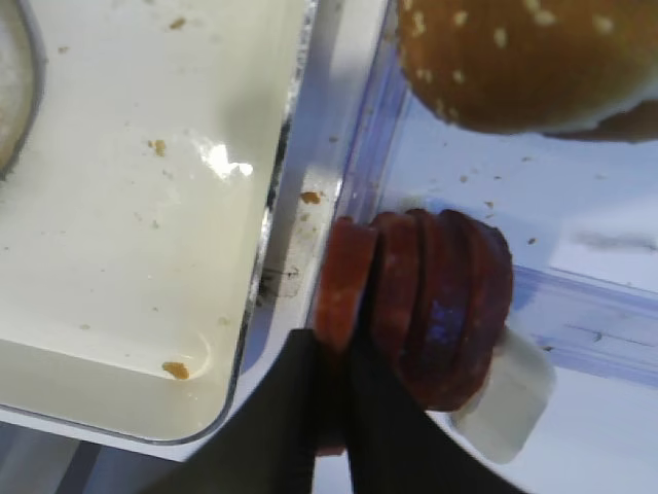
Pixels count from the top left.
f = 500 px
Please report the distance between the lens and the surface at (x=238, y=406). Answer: about 0.084 metres
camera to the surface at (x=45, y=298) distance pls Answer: about 0.196 metres
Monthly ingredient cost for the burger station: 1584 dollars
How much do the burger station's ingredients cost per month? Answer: 1584 dollars
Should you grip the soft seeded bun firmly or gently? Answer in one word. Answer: Gently
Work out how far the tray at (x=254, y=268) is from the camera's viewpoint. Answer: about 0.161 metres
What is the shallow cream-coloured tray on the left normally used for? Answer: Holding or serving food
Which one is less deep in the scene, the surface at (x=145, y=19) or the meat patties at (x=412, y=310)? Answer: the meat patties at (x=412, y=310)
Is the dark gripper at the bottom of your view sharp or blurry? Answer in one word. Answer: Blurry
